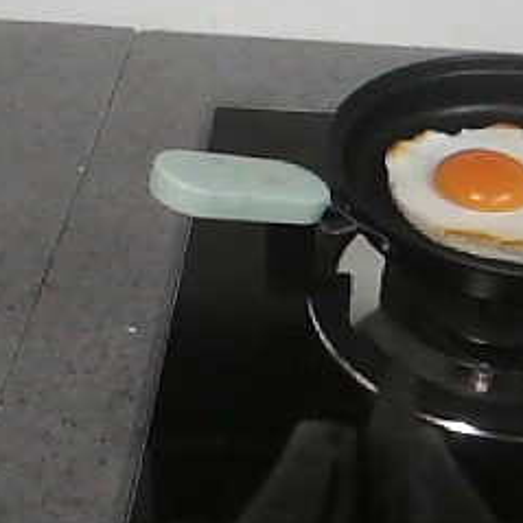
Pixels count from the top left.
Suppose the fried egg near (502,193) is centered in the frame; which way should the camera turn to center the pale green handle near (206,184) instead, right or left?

left

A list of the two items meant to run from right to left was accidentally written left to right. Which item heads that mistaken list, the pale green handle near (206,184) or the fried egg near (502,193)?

the pale green handle

